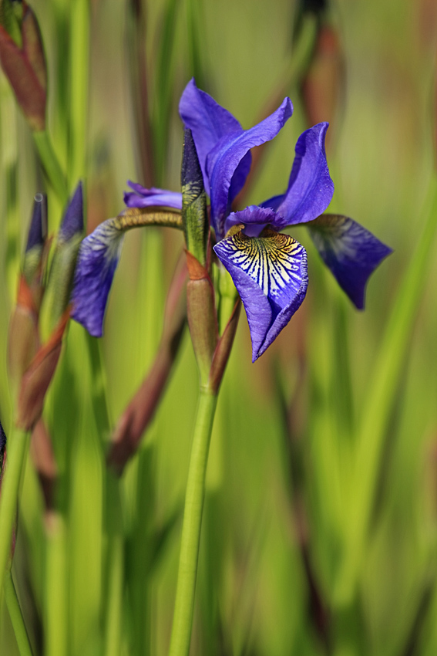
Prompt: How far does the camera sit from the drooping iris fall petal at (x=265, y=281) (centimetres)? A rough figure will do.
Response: 17

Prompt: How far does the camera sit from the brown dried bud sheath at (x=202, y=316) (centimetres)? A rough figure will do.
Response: 17

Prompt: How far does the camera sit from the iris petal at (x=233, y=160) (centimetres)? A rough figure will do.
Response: 18

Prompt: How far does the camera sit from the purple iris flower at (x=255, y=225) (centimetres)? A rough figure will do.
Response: 19

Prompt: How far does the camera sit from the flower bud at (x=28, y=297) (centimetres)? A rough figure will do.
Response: 19

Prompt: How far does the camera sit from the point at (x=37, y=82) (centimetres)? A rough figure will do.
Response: 21

